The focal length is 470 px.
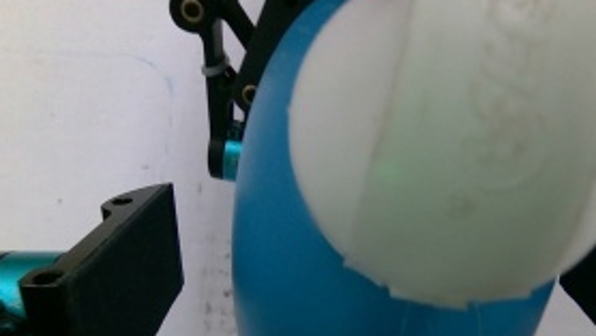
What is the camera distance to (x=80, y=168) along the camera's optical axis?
319 mm

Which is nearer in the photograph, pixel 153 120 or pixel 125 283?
pixel 125 283

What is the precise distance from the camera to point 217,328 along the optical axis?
0.291m

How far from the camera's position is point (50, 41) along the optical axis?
13.36 inches

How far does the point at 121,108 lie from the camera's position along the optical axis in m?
0.325

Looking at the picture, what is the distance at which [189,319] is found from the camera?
29.4cm

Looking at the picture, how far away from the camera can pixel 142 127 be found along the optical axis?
32.1 centimetres

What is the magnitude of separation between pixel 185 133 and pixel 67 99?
0.281 ft

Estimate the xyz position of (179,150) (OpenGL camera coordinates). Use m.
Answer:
(-0.078, 0.011, -0.316)

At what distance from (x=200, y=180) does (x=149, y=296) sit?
0.729 feet

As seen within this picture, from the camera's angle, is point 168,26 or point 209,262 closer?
point 209,262

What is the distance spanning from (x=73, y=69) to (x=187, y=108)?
0.278 ft

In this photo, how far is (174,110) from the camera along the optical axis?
32.2cm

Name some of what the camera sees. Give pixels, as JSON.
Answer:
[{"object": "white cap", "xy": [459, 118]}]

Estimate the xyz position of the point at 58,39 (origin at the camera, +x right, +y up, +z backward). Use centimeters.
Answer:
(-16.5, 8.9, -33.9)

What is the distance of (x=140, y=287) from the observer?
8.8 centimetres

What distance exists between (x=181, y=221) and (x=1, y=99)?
0.502 ft
